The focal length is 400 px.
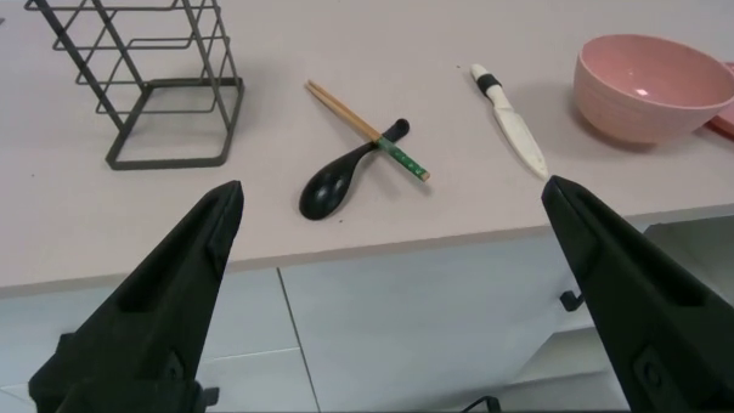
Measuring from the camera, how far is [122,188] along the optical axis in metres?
0.383

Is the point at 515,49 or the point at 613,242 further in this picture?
the point at 515,49

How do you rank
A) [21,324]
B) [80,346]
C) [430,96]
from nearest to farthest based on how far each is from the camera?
[80,346], [21,324], [430,96]

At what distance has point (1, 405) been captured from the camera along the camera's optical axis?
52.4 cm

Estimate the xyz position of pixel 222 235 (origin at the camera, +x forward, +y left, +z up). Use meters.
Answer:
(0.108, 0.039, -0.008)

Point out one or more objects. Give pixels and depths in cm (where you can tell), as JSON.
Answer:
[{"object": "chopsticks", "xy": [368, 130], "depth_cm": 41.3}, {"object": "black spoon", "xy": [339, 185], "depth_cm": 35.1}, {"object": "white knife", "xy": [509, 114], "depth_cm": 45.1}, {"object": "wire rack", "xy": [163, 66]}]

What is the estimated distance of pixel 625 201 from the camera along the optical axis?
37.2cm

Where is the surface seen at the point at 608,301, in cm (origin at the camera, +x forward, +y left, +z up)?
(9.4, -5.8, -2.3)

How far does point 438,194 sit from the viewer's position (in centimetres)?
37.5

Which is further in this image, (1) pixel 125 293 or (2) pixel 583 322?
(2) pixel 583 322

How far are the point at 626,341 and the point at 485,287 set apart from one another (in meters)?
0.370

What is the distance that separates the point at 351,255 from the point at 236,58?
37.8 cm

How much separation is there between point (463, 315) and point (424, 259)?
162 mm

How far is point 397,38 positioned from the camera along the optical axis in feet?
2.004

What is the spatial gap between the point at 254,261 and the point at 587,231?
0.271 meters

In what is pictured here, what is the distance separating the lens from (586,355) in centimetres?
91.9

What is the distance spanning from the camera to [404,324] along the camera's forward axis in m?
0.487

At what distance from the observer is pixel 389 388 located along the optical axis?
2.271 ft
